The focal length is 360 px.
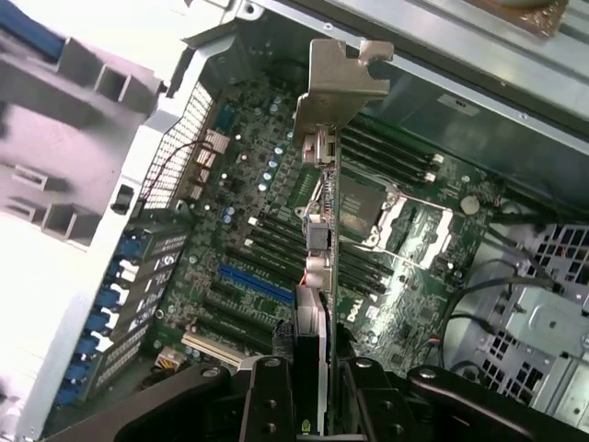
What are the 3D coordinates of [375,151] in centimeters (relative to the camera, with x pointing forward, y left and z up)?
(37.6, -8.4, 7.7)

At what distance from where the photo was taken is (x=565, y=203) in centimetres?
36.9

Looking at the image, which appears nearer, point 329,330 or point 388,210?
point 329,330

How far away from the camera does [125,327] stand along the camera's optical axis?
0.311 metres

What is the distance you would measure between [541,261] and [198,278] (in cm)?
36.1

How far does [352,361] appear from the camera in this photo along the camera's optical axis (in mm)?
110

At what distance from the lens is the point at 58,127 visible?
39.4 centimetres

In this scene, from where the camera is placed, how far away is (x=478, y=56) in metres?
0.388

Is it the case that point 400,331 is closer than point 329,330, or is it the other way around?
point 329,330

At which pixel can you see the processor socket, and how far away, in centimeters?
(386, 215), 37.5 centimeters

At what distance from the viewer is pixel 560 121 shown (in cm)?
22.9

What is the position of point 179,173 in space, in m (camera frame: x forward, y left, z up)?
(0.337, 0.106, 0.048)

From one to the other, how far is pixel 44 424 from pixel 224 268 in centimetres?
18.8

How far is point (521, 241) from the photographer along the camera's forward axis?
39.8 centimetres

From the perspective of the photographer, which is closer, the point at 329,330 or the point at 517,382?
the point at 329,330

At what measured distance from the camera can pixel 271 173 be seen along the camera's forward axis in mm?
376

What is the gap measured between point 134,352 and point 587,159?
41.8cm

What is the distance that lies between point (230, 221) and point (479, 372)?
31.2cm
